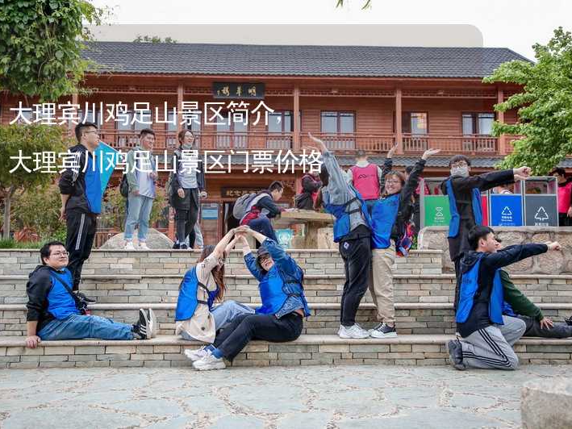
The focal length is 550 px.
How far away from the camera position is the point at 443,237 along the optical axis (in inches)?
303

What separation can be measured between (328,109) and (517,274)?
616 inches

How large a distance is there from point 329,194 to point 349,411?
94.6 inches

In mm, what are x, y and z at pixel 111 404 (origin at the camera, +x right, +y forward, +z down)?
(-1067, 3335, 1163)

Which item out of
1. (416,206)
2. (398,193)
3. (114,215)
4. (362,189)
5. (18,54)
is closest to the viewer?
(18,54)

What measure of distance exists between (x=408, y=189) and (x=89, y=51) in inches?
817

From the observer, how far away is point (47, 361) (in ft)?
14.9

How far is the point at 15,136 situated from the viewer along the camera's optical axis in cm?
1099

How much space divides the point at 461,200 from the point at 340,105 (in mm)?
17317

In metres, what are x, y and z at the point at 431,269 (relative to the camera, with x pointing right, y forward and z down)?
(1.87, 7.07, 0.71)

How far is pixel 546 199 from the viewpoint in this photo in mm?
9380

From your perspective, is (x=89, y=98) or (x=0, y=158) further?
(x=89, y=98)

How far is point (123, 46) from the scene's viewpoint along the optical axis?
23.4 meters

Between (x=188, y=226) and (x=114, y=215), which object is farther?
(x=114, y=215)

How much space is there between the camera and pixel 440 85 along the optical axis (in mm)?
20188

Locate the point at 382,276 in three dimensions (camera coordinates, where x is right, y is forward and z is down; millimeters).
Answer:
(887, 5011, 573)

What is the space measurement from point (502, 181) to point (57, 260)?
391 cm

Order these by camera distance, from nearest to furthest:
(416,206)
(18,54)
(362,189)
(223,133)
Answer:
(18,54), (362,189), (416,206), (223,133)

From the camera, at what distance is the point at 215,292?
4831 mm

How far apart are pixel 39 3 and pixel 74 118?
533 inches

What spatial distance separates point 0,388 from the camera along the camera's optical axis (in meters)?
3.78

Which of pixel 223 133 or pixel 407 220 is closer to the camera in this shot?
pixel 407 220

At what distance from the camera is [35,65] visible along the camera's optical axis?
14.4ft
